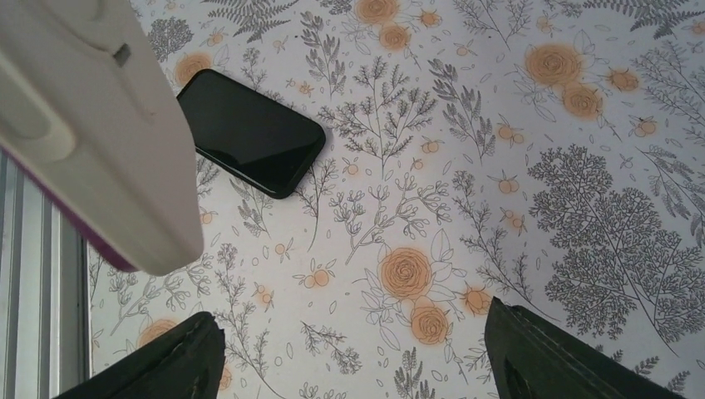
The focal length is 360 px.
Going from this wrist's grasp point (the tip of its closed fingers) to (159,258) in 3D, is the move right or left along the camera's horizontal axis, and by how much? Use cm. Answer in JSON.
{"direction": "left", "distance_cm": 4.5}

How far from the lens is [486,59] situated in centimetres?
31.7

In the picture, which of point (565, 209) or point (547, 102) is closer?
point (565, 209)

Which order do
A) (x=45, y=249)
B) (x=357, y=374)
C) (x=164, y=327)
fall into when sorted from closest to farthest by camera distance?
(x=357, y=374) < (x=164, y=327) < (x=45, y=249)

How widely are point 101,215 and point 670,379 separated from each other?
0.320 metres

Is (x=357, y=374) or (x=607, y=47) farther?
(x=607, y=47)

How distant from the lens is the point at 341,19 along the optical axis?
353 millimetres

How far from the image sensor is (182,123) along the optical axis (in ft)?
0.380

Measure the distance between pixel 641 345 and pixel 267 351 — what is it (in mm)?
261

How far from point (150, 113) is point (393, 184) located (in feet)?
0.723

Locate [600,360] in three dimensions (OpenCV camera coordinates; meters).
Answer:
(0.044, 0.028, 0.063)

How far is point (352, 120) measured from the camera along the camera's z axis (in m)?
0.317

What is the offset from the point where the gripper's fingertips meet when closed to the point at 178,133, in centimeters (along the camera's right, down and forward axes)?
(-5.5, -5.5, 1.2)

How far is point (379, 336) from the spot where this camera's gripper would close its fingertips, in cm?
17.9

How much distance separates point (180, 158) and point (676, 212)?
0.325 m

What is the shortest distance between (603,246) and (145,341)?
0.360 m

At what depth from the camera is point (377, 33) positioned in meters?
0.341

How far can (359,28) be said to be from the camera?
1.136 feet

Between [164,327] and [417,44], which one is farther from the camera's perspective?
[417,44]

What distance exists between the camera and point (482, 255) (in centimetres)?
26.8

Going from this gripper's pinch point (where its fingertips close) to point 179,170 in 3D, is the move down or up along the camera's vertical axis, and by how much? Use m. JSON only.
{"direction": "up", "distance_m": 0.043}

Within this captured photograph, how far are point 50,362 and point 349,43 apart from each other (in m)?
0.378

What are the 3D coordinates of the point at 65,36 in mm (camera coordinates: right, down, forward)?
(-52, -30, 63)

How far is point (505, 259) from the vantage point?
0.265 metres

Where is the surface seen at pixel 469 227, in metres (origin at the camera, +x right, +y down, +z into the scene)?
(0.089, 0.019, 0.276)

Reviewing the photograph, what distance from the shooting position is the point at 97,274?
30.9 cm

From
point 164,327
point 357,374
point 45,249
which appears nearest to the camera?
point 357,374
